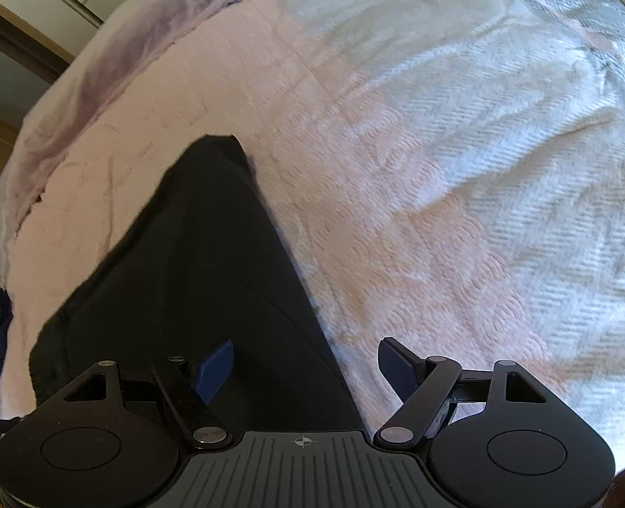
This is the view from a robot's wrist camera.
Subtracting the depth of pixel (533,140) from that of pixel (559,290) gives -2.8 cm.
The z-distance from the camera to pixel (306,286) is 19.3 cm.
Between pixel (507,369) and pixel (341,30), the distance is 33.6 cm.
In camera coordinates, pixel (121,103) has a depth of 43.4 cm.
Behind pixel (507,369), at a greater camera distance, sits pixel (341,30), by 20.0 cm.
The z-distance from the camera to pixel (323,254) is 19.6 cm.
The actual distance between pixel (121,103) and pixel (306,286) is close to 49.4 cm.
